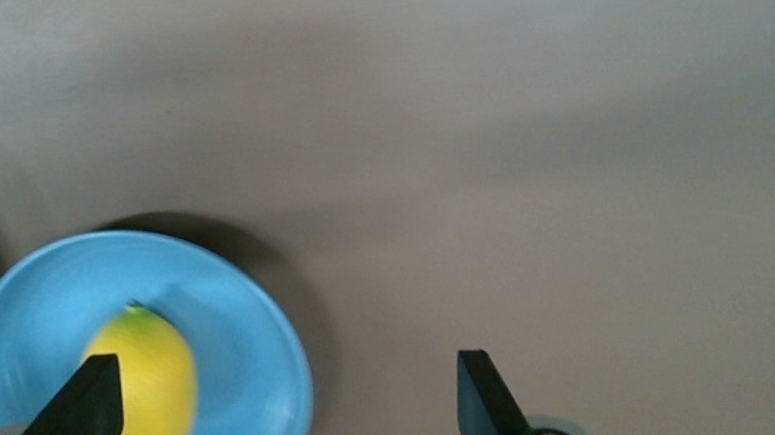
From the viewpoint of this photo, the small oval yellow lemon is 29.9 centimeters away.
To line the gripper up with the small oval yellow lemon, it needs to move 7.9 centimeters to the left.
